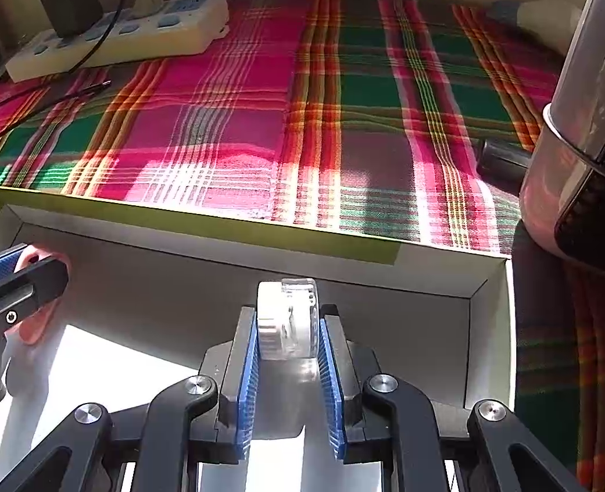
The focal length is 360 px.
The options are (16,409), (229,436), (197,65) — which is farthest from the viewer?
(197,65)

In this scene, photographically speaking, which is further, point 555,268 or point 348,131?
point 348,131

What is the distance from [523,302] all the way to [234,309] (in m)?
0.122

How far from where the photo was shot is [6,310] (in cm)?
9.7

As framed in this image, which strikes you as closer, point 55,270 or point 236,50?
point 55,270

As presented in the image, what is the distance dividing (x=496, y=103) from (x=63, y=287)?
27.0cm

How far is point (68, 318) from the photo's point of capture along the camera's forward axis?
0.136 m

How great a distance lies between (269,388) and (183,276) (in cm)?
5.8

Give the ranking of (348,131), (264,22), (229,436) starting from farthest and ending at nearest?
(264,22) > (348,131) > (229,436)

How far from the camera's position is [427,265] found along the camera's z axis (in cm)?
11.6

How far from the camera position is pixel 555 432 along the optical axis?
10.3 cm

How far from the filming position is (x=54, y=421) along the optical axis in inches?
4.42

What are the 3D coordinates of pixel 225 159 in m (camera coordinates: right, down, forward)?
(-0.040, -0.045, 0.179)

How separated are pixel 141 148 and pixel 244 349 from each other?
152mm

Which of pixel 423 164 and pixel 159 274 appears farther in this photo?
pixel 423 164

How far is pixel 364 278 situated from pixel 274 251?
0.035 m

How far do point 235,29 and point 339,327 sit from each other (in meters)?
0.267

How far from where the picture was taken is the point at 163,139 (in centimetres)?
19.1

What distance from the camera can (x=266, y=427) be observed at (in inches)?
4.49

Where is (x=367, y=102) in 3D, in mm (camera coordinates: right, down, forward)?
(40, -86, 201)

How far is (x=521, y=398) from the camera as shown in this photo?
113 millimetres

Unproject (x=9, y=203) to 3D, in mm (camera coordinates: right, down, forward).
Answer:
(-160, -21, 146)

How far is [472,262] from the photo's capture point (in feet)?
0.355
